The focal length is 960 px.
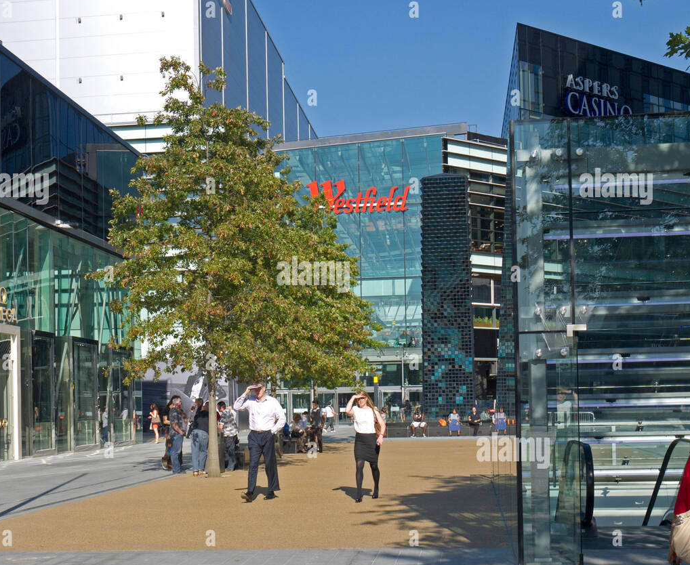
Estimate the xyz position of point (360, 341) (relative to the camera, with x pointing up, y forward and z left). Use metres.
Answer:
(-2.05, 33.59, -0.55)

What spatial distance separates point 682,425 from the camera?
11.3m

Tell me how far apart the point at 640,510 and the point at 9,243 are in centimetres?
2256

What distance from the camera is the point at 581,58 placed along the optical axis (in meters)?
56.9

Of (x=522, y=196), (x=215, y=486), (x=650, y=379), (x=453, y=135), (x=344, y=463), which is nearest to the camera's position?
(x=522, y=196)

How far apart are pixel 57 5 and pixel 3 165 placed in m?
37.7

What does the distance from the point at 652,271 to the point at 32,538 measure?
25.6ft

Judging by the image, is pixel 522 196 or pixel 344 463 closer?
pixel 522 196

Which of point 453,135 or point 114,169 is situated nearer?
point 114,169

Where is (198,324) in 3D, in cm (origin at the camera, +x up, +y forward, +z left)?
(-86, 1982, 304)

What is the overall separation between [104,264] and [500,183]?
34.6 metres

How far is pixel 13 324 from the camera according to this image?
2875 centimetres

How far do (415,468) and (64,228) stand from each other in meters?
16.6

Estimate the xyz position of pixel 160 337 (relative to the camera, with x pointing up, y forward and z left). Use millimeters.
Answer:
(-1148, 20141, 3890)

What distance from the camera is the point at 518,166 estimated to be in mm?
9641

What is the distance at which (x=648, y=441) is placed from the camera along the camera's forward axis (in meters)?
11.3

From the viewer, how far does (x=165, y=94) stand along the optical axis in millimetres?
22131

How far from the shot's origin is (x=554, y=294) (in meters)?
9.49

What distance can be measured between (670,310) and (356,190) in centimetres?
5347

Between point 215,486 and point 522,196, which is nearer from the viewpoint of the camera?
point 522,196

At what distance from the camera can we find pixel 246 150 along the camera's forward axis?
68.6 ft

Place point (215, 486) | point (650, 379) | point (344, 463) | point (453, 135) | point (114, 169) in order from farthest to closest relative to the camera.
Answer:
point (453, 135)
point (114, 169)
point (344, 463)
point (215, 486)
point (650, 379)

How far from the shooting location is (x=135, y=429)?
4077 cm
